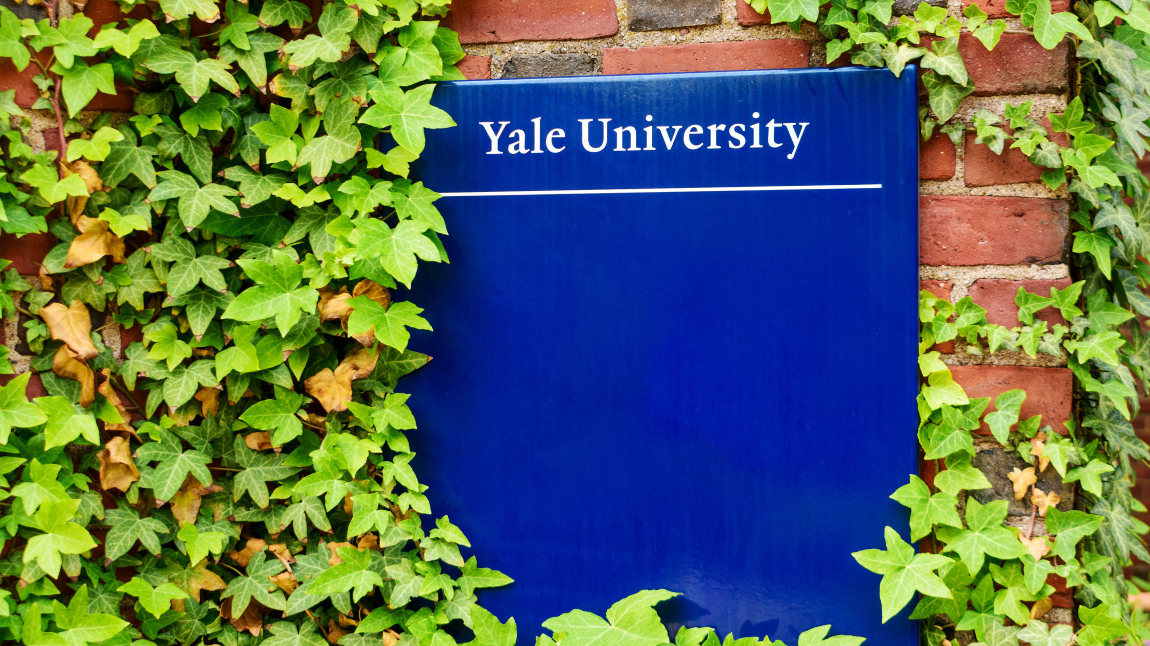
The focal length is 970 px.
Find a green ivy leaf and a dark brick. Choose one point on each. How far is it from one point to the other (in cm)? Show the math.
Green ivy leaf: pixel (903, 573), depth ≈ 89.8 cm
Dark brick: pixel (548, 66), depth ≈ 97.7 cm
Offset in the image plane ≈ 59.6 cm
Depth offset = 97.7 - 89.8 = 7.9 cm
Distance = sqrt(offset in the image plane^2 + depth offset^2) = sqrt(59.6^2 + 7.9^2) = 60.1 cm
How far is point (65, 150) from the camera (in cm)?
94.5
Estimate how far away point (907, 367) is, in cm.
92.6
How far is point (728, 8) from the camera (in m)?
0.957
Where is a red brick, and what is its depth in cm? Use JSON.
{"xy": [707, 56], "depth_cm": 96.0}
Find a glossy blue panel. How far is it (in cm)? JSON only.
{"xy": [679, 345], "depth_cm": 94.9}
